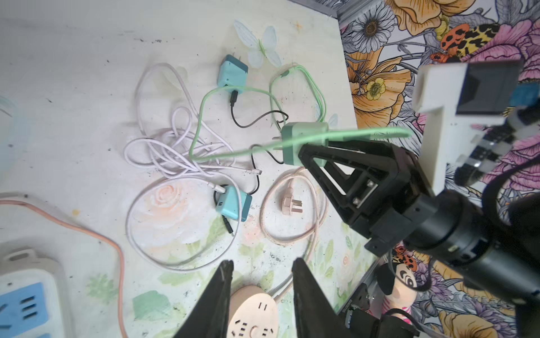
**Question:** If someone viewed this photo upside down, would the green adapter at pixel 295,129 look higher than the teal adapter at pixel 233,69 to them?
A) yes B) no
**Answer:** A) yes

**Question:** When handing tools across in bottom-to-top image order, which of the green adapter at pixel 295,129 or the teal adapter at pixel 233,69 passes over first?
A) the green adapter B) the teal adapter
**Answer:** A) the green adapter

